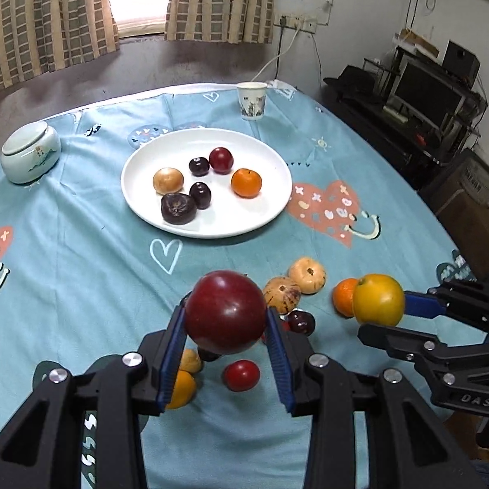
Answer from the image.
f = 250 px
nearer the camera? the tablecloth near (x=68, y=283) or the red plum Answer: red plum
Can you estimate how far the plate near (x=245, y=214) is from the red plum near (x=225, y=312), in inches? Roughly is fine. Answer: 10
Quick one: depth of the plate, in inches? Roughly is fine. Answer: 14
